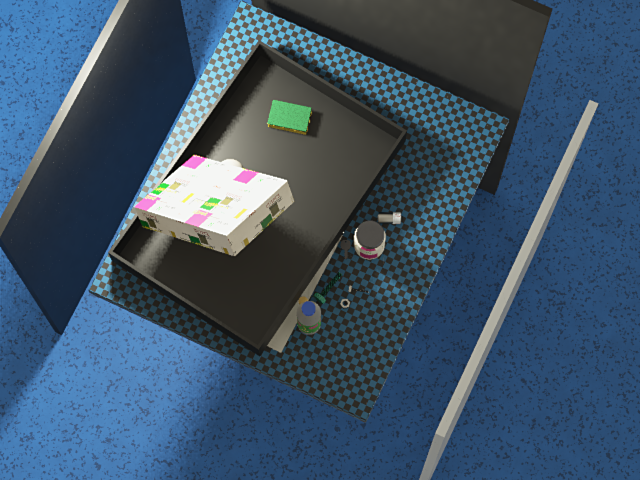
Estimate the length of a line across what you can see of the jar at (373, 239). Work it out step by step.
True span ≈ 6.4 cm
Endpoints: (355, 238), (384, 241)
Apparent span = √((384 - 355)² + (241 - 238)²) = 29 px
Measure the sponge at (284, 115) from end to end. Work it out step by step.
True span ≈ 9.1 cm
Endpoints: (270, 113), (309, 121)
Apparent span = √((309 - 270)² + (121 - 113)²) = 40 px
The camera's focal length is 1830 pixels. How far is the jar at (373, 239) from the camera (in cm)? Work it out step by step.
Depth = focal length · true span / apparent span = 1830 · 6.4 / 29 = 403.9 cm
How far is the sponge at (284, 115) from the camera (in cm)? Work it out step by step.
Depth = focal length · true span / apparent span = 1830 · 9.1 / 40 = 416.3 cm
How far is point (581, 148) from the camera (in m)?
4.974
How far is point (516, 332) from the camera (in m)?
4.836
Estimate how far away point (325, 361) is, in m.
4.036
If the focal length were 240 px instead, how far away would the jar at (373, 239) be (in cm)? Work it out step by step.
Depth = focal length · true span / apparent span = 240 · 6.4 / 29 = 53.0 cm
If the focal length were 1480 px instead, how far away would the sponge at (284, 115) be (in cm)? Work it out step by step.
Depth = focal length · true span / apparent span = 1480 · 9.1 / 40 = 336.7 cm
